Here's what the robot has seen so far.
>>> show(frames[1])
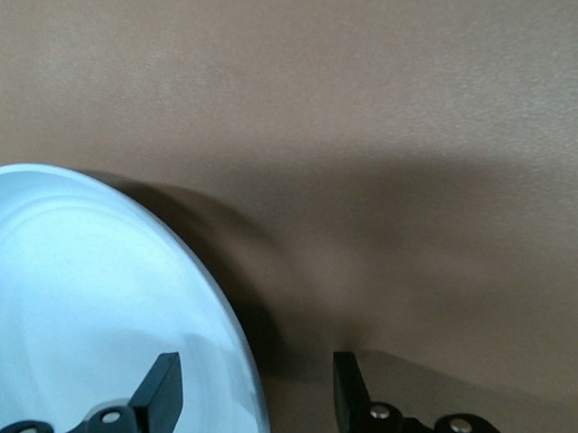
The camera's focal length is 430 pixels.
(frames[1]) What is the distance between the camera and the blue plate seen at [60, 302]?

20.6 centimetres

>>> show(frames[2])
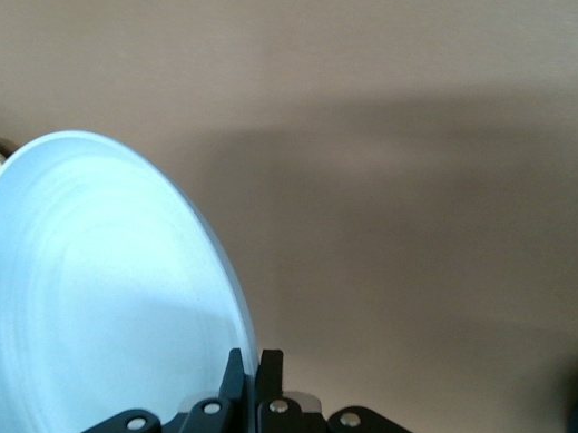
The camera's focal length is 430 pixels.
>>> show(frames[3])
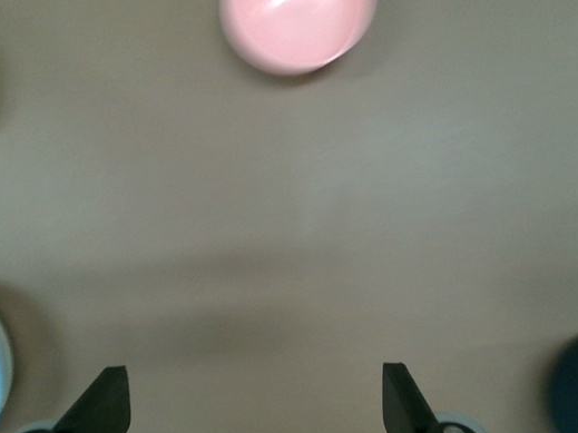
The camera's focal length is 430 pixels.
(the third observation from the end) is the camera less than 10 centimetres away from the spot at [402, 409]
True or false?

false

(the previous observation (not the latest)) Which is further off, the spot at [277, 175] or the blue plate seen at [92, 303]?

the spot at [277, 175]

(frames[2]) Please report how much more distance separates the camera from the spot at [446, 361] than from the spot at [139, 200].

15.0 centimetres

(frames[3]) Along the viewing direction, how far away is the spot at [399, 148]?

45.6 centimetres

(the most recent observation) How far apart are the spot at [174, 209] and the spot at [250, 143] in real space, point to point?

11.1 centimetres

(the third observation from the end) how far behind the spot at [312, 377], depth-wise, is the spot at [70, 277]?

3.1 centimetres

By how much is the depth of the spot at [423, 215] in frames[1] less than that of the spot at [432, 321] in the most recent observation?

31.0 centimetres

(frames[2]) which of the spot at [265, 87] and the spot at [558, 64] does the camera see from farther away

the spot at [265, 87]

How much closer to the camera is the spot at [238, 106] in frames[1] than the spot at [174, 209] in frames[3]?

30.6 centimetres

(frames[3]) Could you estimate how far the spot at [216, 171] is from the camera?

46.9 centimetres

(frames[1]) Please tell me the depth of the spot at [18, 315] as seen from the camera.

21.6 centimetres

